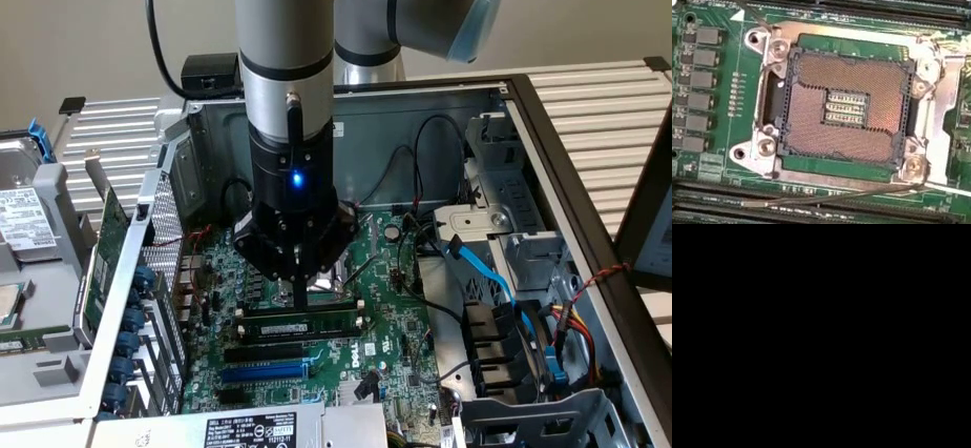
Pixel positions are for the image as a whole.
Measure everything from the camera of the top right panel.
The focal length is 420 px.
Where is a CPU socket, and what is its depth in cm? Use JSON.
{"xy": [845, 106], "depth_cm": 20.1}
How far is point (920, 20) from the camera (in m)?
0.20
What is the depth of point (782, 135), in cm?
20.1
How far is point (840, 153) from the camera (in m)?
0.20
